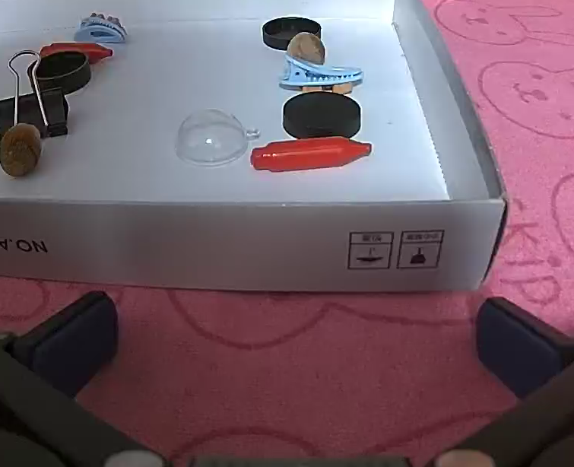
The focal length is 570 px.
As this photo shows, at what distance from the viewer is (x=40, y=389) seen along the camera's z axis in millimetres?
73

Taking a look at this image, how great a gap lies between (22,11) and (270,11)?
0.169 metres

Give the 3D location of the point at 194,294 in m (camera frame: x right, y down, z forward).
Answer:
(-0.028, 0.019, 0.171)

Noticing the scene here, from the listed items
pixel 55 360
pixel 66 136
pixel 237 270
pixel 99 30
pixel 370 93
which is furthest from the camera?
pixel 99 30

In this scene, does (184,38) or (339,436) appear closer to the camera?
(339,436)

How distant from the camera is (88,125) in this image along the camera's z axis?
24.2cm

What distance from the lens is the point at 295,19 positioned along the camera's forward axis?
0.313 m

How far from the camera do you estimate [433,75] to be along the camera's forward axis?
235 millimetres

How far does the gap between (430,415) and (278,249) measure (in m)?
0.061

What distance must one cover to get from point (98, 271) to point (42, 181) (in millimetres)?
68

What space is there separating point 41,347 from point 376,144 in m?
0.165

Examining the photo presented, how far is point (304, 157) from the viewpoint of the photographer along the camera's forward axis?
8.40 inches

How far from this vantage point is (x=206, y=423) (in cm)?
14.0

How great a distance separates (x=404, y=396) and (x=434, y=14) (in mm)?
286

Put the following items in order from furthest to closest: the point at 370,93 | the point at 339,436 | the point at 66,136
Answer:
the point at 370,93 > the point at 66,136 > the point at 339,436

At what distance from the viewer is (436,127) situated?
0.224 metres

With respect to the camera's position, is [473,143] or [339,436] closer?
[339,436]

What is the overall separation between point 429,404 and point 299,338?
1.62 inches

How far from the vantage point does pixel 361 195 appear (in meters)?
0.205

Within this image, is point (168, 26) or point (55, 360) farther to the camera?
point (168, 26)

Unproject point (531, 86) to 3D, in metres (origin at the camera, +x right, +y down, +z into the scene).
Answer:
(0.129, -0.075, 0.271)

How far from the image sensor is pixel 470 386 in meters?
0.146

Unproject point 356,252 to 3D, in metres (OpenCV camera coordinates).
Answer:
(0.019, 0.005, 0.157)
